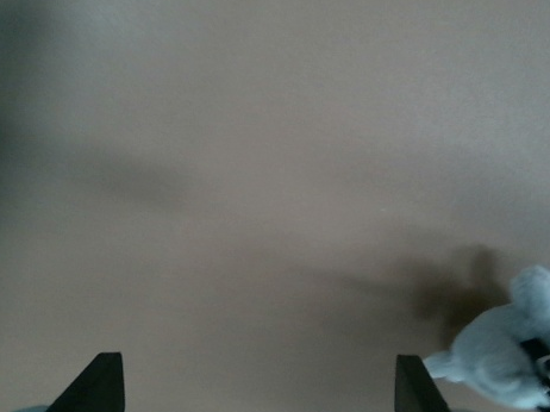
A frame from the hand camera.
Operator: Tell me the distance from the camera to the point at 527,119. A rough figure will do.
Robot: 34cm.
Operator: Tell me the distance from the camera to the point at 314,25. A rough figure will do.
Robot: 32cm.
Operator: Tell me the distance from the camera to the point at 226,185. A rough figure will do.
Robot: 35cm.
Operator: Tell me the distance from the camera to the point at 322,241. A rough figure will do.
Robot: 36cm.
Operator: Tell me the distance from the camera to the point at 501,17. A rough figure will do.
Robot: 32cm.
